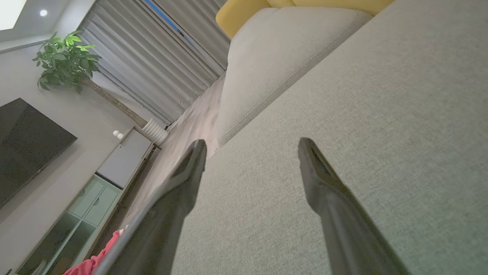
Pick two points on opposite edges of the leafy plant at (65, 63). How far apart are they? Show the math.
True span ≈ 68.5 cm
Edge pixels: (65, 86), (67, 34)
Span in the image = √((67 − 65)² + (86 − 34)²) = 52 px
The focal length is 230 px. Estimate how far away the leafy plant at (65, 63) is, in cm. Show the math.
Distance from the camera = focal length × true span / span in the image = 230 × 68.5 / 52 = 303.0 cm
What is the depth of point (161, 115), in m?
4.145
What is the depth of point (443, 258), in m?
0.127
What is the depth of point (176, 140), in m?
2.886
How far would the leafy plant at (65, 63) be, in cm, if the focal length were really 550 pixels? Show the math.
Distance from the camera = focal length × true span / span in the image = 550 × 68.5 / 52 = 724.5 cm
